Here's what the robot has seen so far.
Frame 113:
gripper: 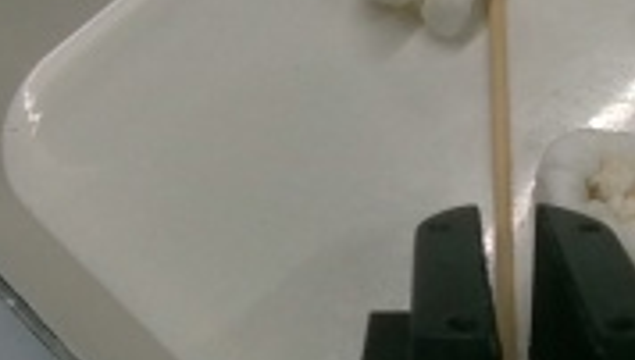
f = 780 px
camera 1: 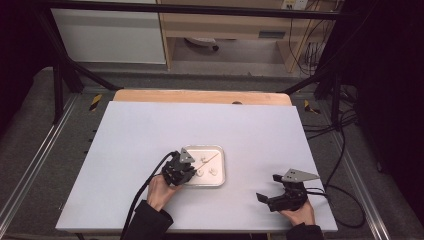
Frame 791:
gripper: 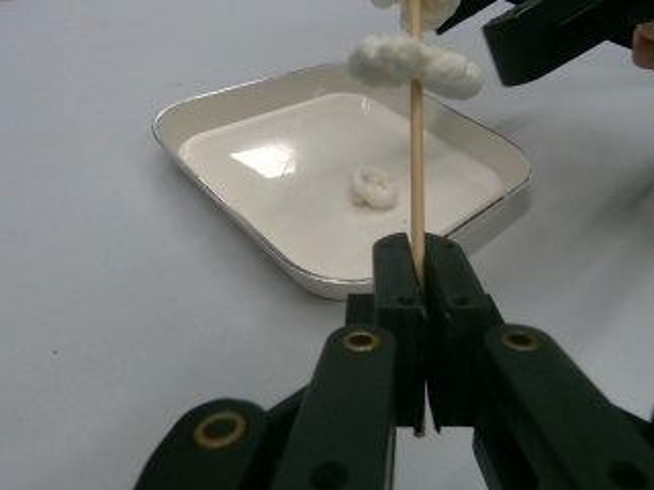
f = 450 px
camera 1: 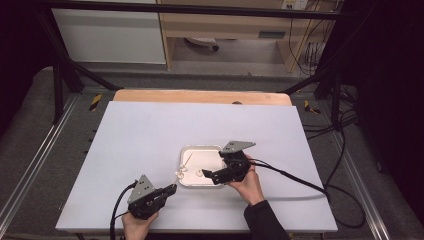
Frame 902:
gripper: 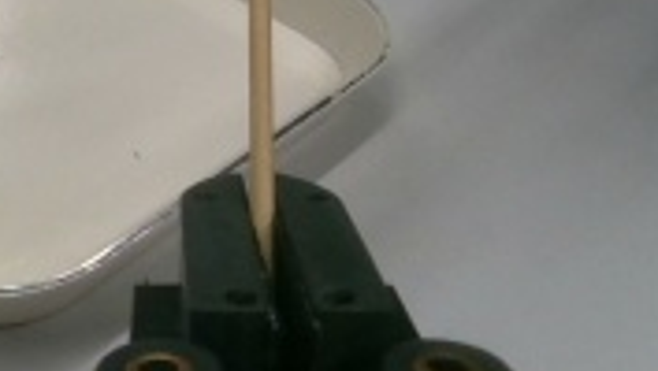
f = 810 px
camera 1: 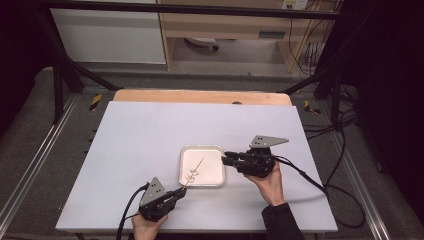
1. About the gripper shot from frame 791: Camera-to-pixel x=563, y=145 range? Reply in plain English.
I'd estimate 27.5cm.
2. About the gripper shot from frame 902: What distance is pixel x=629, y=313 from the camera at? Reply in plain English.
19.0cm from the camera.
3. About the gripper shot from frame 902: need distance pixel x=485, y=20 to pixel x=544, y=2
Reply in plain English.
~3.1cm
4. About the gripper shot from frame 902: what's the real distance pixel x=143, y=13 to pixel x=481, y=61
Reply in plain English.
~10.2cm
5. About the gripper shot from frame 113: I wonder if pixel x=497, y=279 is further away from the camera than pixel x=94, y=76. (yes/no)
no
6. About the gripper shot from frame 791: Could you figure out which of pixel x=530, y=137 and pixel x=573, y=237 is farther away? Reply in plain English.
That would be pixel x=530, y=137.
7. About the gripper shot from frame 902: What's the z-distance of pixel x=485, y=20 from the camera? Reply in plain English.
It's roughly 27.3cm from the lens.
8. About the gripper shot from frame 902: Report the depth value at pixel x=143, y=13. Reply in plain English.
Roughly 22.7cm.
